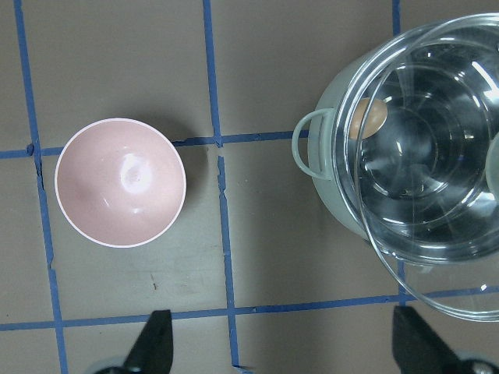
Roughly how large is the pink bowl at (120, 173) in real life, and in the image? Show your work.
True size ≈ 14.3 cm
Edge pixels: (55, 183), (185, 183)
Apparent size = 185 − 55 = 130 px
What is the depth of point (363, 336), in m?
0.509
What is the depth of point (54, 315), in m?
0.497
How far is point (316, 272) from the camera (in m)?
0.498
